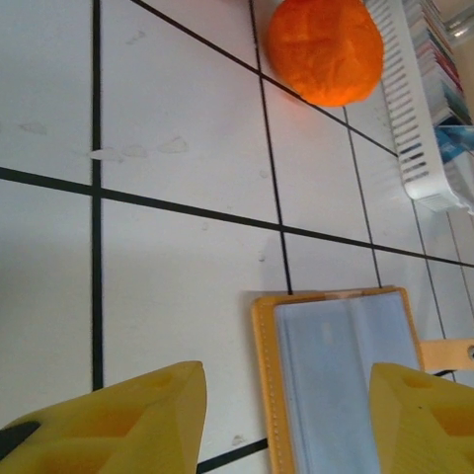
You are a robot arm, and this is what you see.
- For alignment with the wallet at [347, 395], how should the TCP move sideways and vertically in the tool frame? (in meters)
= right 0.032, down 0.085
- How far left or right of the fingertips is the orange ball at [324, 49]? (in meters)
= right 0.022
- Along the gripper frame's vertical axis, how far is the orange ball at [324, 49] from where the gripper points? (in meters)
= up 0.071
